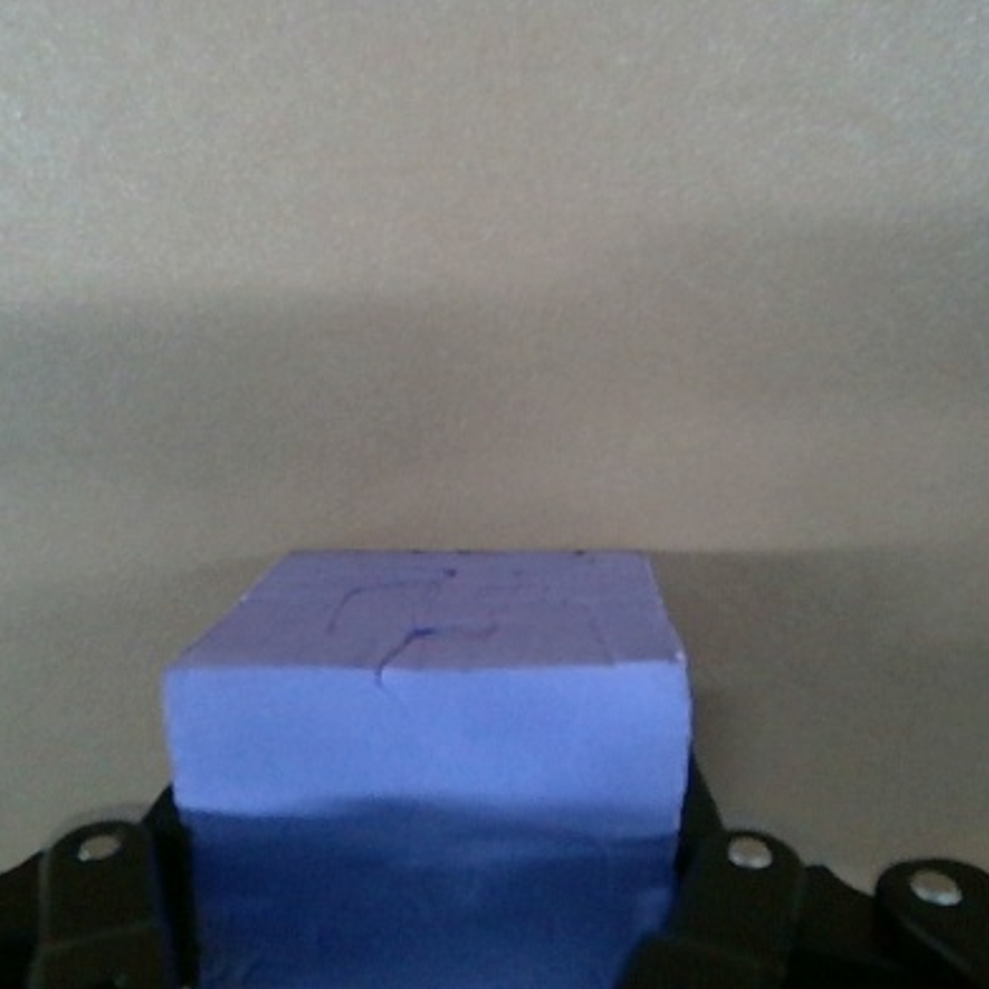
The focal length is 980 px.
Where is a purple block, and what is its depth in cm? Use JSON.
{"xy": [431, 744], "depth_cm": 11.4}
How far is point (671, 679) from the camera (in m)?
0.114
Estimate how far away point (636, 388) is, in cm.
15.9
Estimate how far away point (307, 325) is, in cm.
16.0
